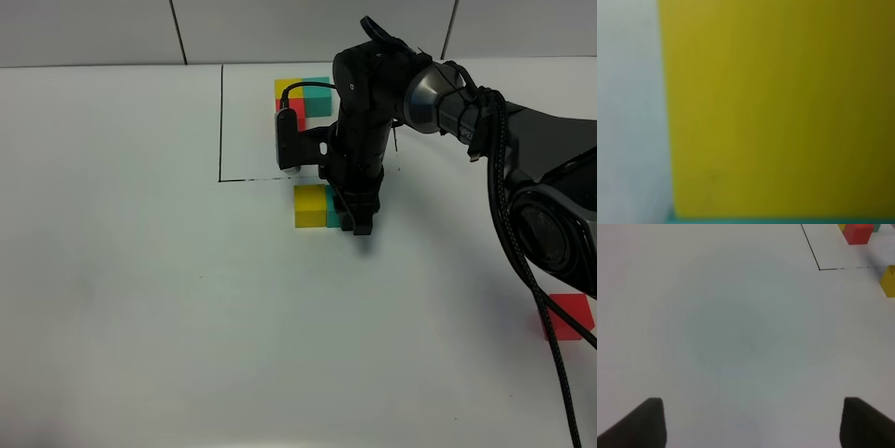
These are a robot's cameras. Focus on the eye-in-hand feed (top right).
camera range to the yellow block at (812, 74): 7.2 cm
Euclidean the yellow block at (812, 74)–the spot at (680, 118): 2.5 cm
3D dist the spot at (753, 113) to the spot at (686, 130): 1.2 cm
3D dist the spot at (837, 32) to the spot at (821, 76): 0.8 cm
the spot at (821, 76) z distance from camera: 7.2 cm
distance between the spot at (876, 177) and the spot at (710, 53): 3.7 cm
